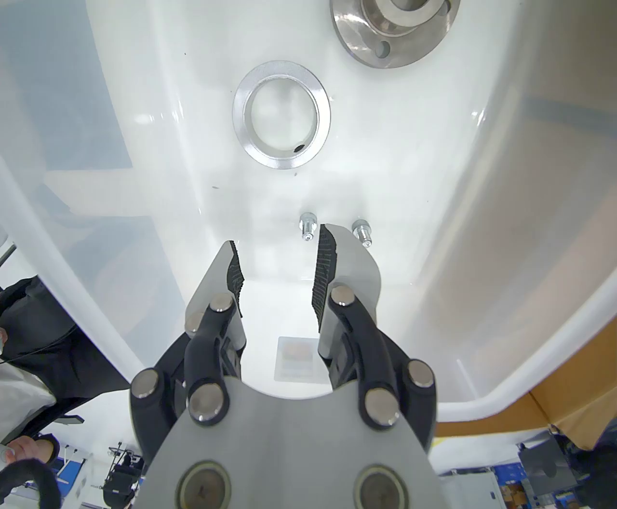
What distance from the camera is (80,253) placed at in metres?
0.079

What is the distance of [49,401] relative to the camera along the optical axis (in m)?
0.726

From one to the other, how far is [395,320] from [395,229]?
0.087 meters

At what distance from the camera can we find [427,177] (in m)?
0.140

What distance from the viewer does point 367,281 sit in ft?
0.309

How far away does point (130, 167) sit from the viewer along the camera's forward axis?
145 mm

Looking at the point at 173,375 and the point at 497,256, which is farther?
the point at 497,256

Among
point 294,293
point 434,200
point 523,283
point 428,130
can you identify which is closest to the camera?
point 523,283

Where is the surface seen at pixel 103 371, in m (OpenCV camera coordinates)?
(-0.641, 0.420, 0.756)

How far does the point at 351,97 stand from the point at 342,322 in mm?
113

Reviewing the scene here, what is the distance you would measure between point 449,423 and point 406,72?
35.6 cm

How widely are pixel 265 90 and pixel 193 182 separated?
0.073m

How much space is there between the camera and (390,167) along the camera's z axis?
0.457 feet

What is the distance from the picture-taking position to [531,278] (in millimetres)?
98

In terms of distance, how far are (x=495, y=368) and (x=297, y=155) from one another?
0.157 metres

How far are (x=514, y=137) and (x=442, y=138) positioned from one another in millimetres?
37

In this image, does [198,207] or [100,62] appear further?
[198,207]

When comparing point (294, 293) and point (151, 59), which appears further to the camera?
point (294, 293)

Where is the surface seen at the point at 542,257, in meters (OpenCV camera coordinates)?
(0.110, 0.005, 0.094)

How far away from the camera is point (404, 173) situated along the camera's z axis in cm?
14.0

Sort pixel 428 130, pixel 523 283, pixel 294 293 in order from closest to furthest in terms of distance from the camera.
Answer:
1. pixel 523 283
2. pixel 428 130
3. pixel 294 293

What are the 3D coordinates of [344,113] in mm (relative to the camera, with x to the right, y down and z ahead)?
(27, -73, 124)

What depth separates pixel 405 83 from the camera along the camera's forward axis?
113mm
